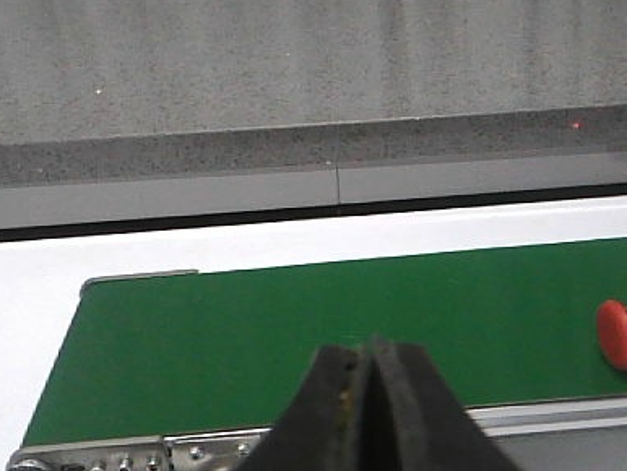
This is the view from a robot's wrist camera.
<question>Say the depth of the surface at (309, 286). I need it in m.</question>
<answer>Maybe 0.530 m.</answer>
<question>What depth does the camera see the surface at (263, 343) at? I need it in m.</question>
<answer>Its depth is about 0.484 m.</answer>
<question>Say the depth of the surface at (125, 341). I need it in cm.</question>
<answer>Maybe 49.8 cm.</answer>
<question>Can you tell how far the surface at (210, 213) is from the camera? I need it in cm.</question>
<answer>74.5 cm from the camera.</answer>
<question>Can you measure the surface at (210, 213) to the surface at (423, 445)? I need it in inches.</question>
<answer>Approximately 26.3 in.</answer>
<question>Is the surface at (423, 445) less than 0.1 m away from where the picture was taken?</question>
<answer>yep</answer>
